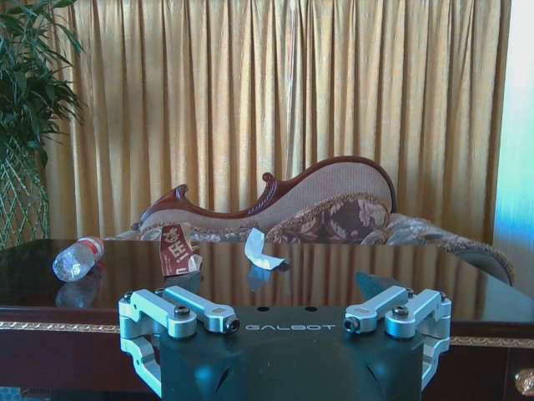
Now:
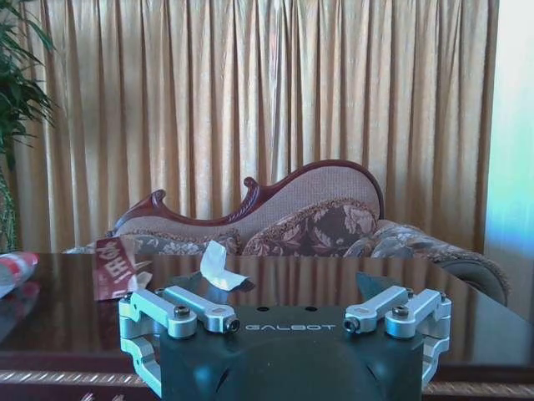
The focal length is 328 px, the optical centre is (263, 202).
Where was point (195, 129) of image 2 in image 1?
[214, 127]
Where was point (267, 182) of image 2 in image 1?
[282, 177]
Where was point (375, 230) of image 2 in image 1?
[387, 223]
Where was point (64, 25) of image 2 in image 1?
[90, 27]
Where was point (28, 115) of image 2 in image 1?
[59, 114]
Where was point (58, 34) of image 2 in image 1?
[84, 36]
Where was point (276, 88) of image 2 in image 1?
[292, 86]
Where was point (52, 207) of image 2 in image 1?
[78, 201]
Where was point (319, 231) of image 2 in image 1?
[334, 224]
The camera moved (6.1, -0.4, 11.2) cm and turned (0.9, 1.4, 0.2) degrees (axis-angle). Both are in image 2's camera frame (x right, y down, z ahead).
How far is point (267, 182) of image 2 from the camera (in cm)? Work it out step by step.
Same point in image 1: (282, 177)
Lens distortion: small
Without the rotation = (282, 177) rotated by (-0.9, -1.4, -0.2) degrees = (274, 182)
Parallax in x = 274 - 267 = 7 px, too small to triangulate
Depth ≈ 253.1 cm
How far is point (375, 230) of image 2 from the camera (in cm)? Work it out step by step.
Same point in image 1: (387, 223)
Lens distortion: small
Without the rotation = (387, 223) rotated by (-0.9, -1.4, -0.2) degrees = (378, 228)
Parallax in x = 378 - 375 = 3 px, too small to triangulate
Depth ≈ 172.4 cm
